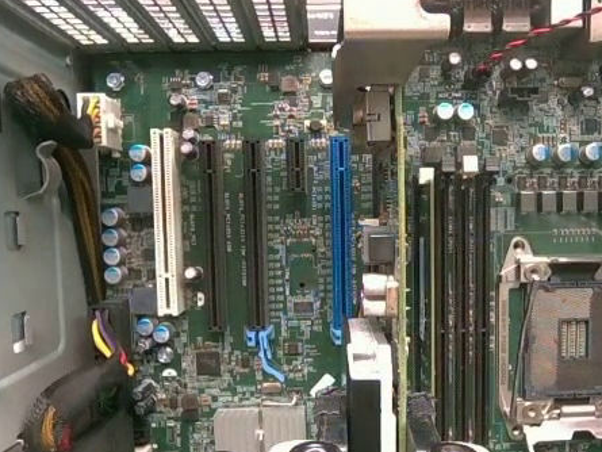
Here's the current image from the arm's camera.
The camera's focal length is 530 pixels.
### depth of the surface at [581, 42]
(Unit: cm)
23

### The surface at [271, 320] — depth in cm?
26

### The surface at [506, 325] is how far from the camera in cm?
25

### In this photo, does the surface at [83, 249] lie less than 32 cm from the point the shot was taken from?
Yes

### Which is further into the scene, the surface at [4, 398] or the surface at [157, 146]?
surface at [157, 146]

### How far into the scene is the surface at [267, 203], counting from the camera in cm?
26

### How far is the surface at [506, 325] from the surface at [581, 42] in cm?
14

